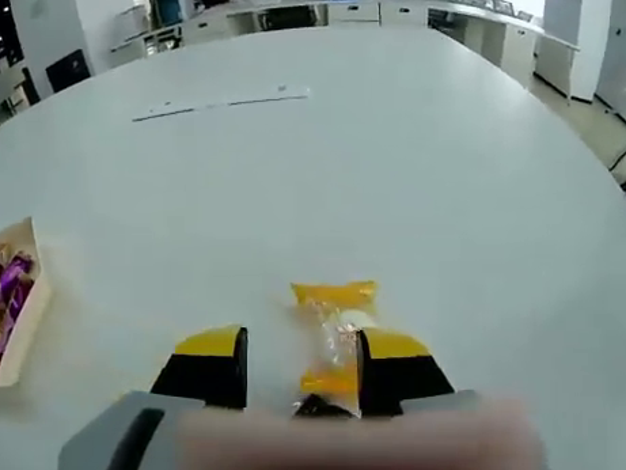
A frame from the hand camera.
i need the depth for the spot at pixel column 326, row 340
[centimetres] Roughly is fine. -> 16 centimetres
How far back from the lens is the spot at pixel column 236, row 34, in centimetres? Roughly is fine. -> 192 centimetres
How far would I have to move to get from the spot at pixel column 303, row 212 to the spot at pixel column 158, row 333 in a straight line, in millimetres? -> 141 millimetres
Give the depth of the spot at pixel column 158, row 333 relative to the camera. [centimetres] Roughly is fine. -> 16 centimetres
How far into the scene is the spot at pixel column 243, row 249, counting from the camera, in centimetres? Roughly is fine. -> 21 centimetres
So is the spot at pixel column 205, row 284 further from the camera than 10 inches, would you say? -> nope
